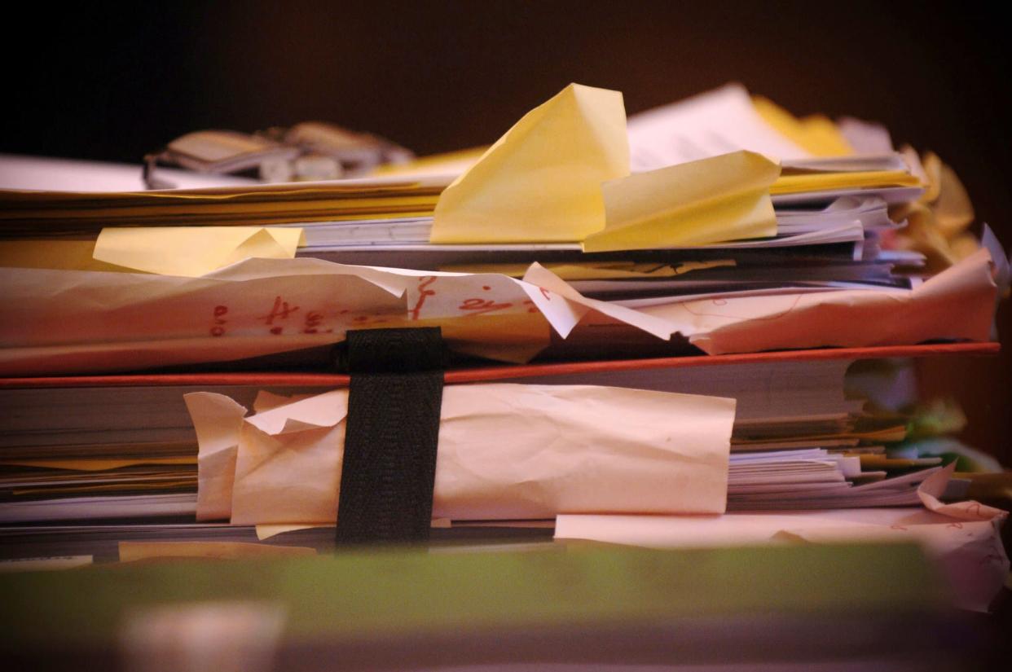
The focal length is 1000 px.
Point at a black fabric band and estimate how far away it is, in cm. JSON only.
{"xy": [391, 435], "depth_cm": 29.0}
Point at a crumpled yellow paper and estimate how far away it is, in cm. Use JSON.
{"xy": [481, 453], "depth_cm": 29.1}
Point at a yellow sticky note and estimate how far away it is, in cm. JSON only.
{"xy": [193, 247], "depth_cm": 30.8}
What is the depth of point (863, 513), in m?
0.307
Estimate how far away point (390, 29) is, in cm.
40.2
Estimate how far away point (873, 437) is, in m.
0.309
